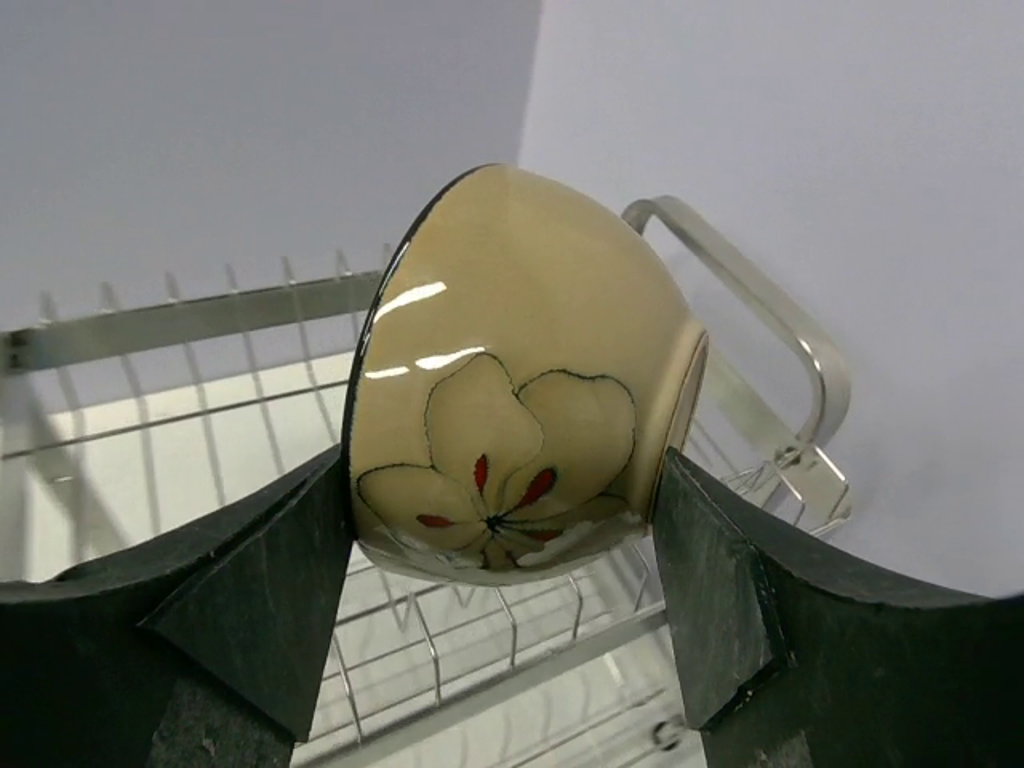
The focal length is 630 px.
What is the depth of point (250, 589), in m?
0.091
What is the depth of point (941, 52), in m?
0.334
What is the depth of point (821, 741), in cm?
6.7
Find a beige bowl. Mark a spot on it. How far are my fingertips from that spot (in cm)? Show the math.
Where the fingertips would meet: at (502, 459), depth ≈ 14.9 cm
Beige bowl: at (532, 352), depth ≈ 12.1 cm
Forward = object depth − fingertip depth = 12.1 − 14.9 = -2.8 cm
Right of the fingertips ≈ 0.7 cm
Down from the fingertips ≈ -2.4 cm
Straight-line distance = √(forward² + right² + down²) = √((-2.8)² + 0.7² + (-2.4)²) = 3.8 cm
